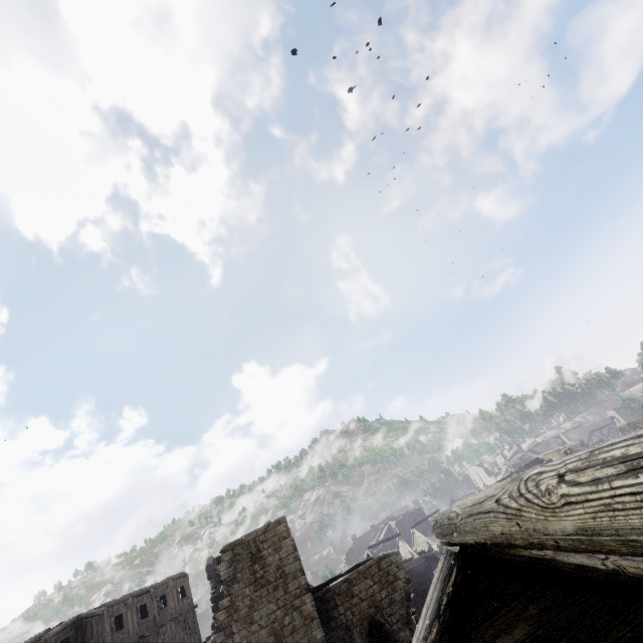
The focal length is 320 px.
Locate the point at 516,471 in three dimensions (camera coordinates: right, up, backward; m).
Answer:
(24.79, -19.05, -40.78)

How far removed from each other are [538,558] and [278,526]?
20.0m

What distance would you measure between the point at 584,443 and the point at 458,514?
4553cm

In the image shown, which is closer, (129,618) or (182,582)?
(129,618)

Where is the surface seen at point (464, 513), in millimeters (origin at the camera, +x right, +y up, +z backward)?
(1418, -1905, -3184)

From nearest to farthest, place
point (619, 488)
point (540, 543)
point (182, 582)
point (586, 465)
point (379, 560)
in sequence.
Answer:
1. point (619, 488)
2. point (586, 465)
3. point (540, 543)
4. point (379, 560)
5. point (182, 582)

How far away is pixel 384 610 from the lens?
19.3m

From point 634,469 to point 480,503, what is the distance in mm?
1887

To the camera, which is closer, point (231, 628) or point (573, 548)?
point (573, 548)

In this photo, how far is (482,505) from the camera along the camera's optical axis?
2.71 m

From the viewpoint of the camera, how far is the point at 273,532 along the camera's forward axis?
2022 cm

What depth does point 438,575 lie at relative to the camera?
3.98 metres

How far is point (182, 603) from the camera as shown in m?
29.6

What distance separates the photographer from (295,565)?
19.3 m

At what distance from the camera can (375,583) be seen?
787 inches

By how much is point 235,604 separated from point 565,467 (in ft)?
76.5

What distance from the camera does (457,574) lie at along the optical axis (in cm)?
387

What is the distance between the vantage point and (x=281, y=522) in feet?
67.4

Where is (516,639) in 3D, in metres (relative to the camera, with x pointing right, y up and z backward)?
(2.21, -3.59, -3.63)

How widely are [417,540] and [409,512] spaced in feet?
43.6

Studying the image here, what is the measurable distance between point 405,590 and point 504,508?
23558 mm

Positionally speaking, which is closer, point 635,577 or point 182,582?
point 635,577

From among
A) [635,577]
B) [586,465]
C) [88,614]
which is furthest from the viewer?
[88,614]
